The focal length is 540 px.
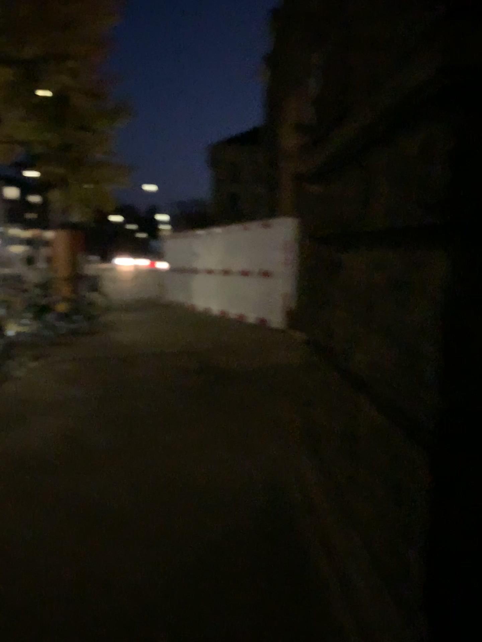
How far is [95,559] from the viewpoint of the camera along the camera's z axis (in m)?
2.40

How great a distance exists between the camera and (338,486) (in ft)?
7.65

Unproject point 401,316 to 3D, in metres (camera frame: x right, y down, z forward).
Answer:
(0.47, 0.01, 1.56)

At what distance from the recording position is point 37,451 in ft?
12.4

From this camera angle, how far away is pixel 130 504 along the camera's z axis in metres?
2.94

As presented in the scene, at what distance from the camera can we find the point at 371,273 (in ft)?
6.19

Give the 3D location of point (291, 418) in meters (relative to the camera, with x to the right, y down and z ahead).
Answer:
(0.43, 0.88, 4.53)

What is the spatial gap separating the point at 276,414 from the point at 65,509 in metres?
2.23

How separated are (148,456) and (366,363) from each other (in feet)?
7.22

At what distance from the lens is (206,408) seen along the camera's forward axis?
16.0 ft

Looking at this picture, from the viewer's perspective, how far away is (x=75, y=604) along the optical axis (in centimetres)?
209

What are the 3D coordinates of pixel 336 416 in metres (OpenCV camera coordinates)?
(0.42, 0.45, 2.38)

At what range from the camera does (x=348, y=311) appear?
216cm

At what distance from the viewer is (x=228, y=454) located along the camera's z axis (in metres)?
3.73
